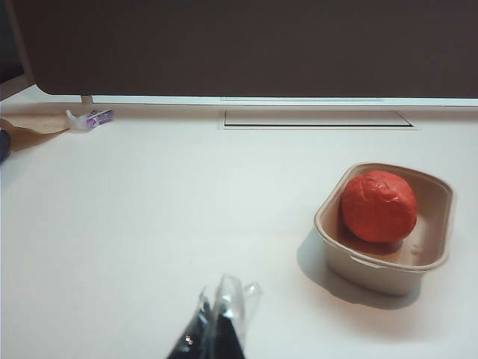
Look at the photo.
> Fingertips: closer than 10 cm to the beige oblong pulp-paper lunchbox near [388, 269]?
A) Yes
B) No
B)
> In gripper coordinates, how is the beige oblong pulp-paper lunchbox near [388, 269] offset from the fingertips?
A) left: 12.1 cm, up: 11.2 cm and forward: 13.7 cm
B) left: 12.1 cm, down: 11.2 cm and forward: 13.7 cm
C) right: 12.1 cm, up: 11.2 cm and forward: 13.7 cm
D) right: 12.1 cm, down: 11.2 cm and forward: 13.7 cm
D)
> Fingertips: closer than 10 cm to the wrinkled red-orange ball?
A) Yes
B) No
B)
